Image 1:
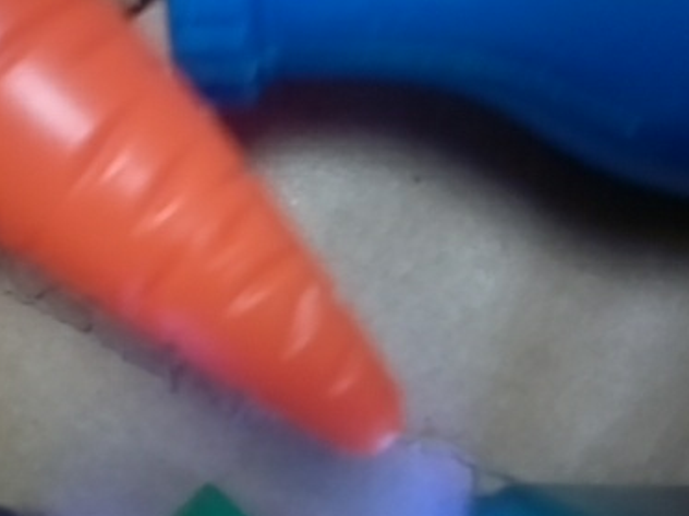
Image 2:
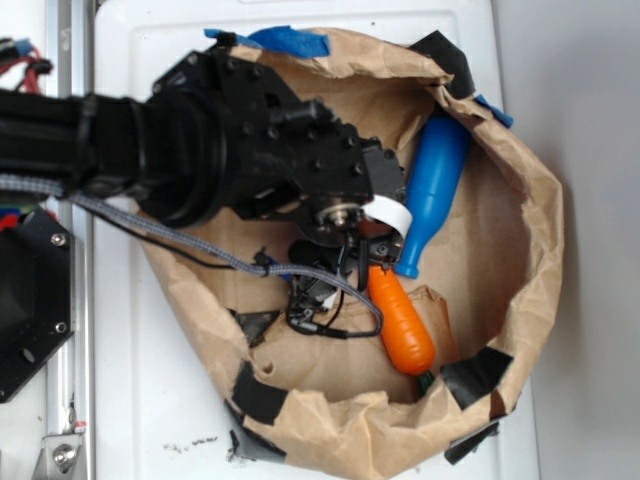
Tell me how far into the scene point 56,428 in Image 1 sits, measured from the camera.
Close to 6.9 centimetres.
